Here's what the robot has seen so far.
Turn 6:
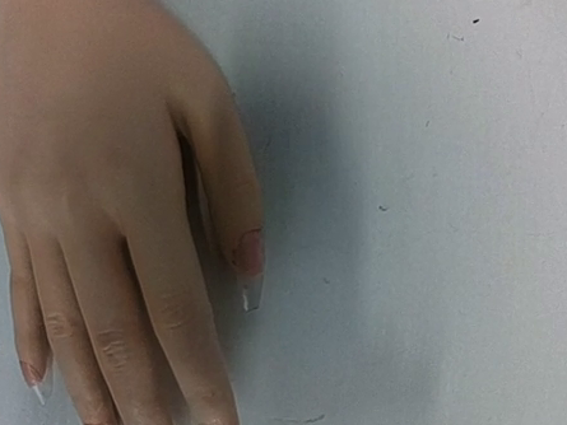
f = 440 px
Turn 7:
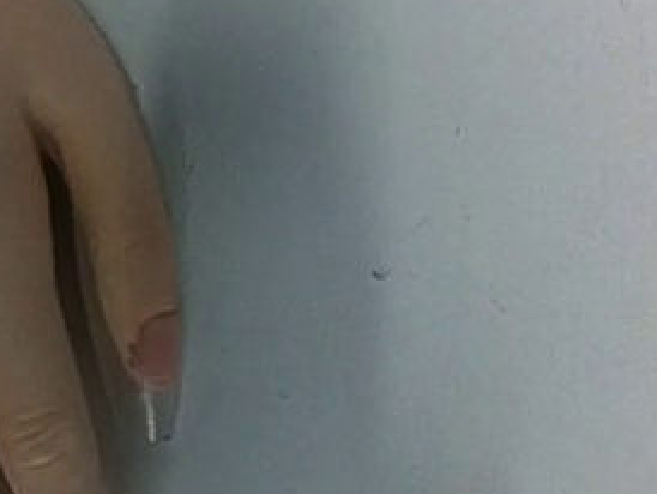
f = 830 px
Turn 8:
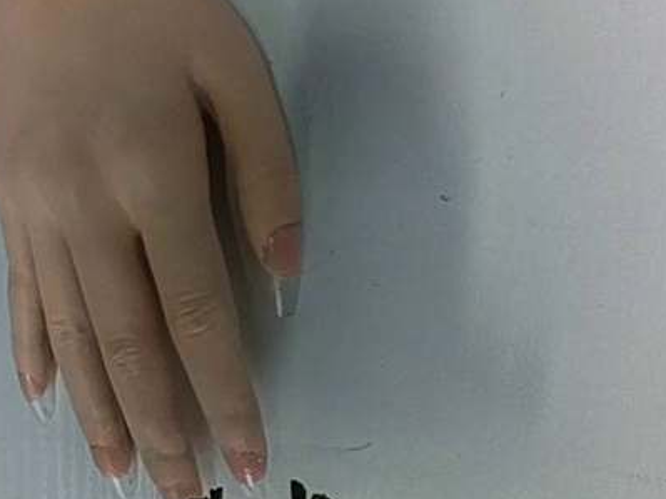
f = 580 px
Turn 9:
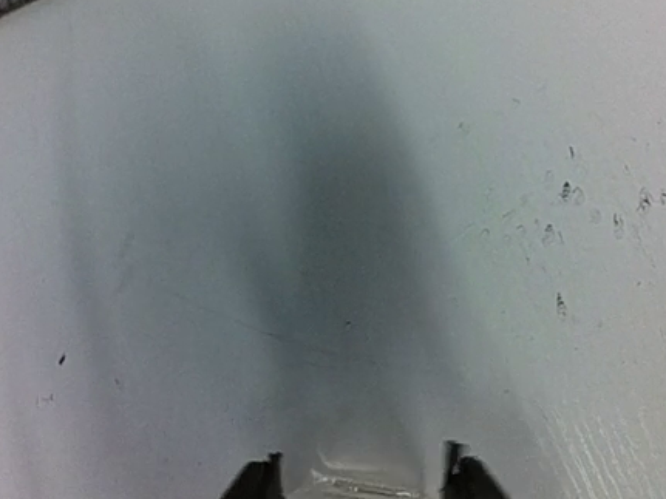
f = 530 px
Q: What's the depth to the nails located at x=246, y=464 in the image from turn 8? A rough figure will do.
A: 136mm.
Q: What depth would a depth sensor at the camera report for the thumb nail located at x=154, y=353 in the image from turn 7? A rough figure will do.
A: 149mm.
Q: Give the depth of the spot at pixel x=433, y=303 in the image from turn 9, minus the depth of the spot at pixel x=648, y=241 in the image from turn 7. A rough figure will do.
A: -35mm.
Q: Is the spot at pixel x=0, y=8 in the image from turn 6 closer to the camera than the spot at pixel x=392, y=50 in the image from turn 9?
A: Yep.
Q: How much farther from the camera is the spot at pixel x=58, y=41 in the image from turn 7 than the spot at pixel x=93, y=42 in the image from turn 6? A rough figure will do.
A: 29mm.
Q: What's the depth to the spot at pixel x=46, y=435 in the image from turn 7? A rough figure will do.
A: 131mm.
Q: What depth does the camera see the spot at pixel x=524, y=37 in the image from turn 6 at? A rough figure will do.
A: 158mm.
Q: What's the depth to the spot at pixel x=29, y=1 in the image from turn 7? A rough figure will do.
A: 145mm.
